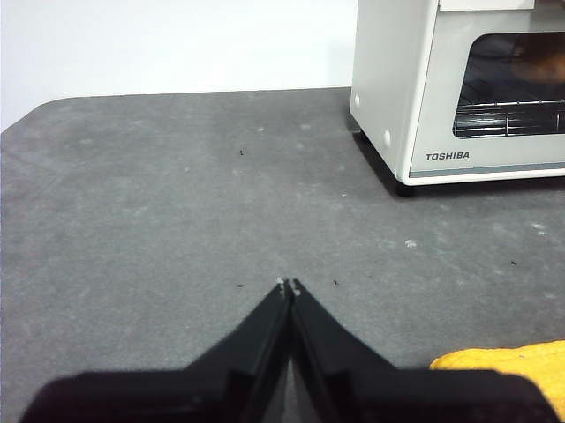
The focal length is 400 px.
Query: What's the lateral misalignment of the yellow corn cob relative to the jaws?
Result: 127 millimetres right.
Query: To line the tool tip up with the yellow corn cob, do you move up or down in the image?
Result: Down.
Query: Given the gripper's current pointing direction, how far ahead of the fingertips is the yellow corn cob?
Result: 61 millimetres.
